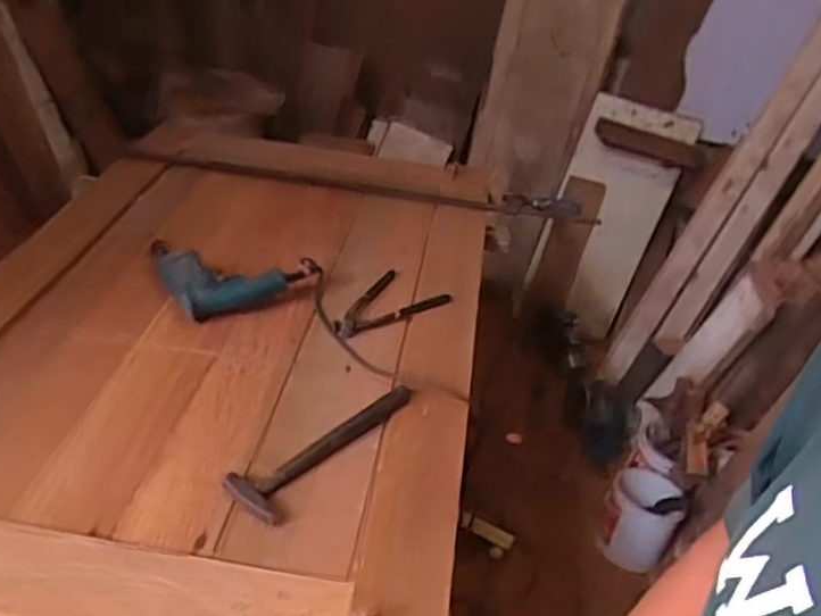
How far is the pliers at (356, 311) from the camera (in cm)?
124.3
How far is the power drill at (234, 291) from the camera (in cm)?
122.5
